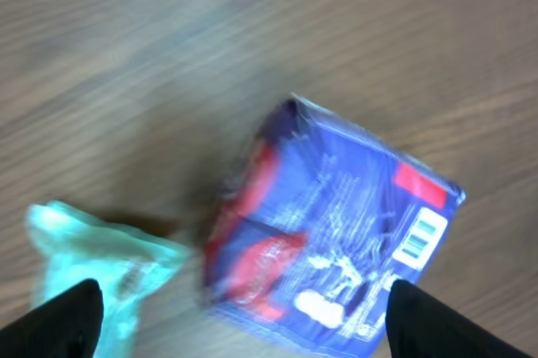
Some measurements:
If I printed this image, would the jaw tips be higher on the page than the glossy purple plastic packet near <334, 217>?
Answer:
No.
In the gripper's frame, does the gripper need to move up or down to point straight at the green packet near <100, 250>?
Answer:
You'd move down.
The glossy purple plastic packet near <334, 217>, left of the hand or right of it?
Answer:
Right!
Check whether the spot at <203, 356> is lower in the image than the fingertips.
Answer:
Yes.
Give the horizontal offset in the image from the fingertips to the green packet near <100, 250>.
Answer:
Probably 3.1 inches to the left.
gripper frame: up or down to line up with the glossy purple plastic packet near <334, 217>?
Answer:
Move the gripper down.
